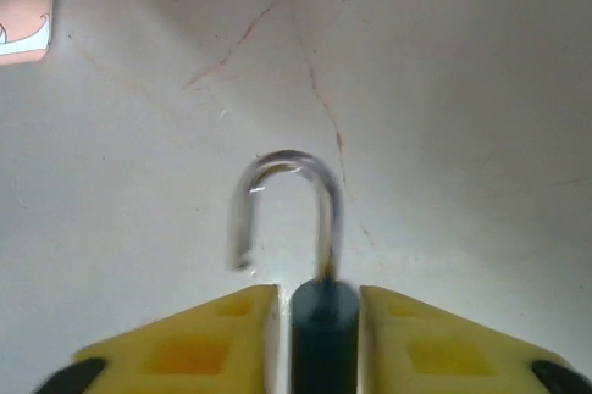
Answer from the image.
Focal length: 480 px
[request] Would you say the end effector should go up or down, in its camera view, to point directly at the padlock?
[reply] up
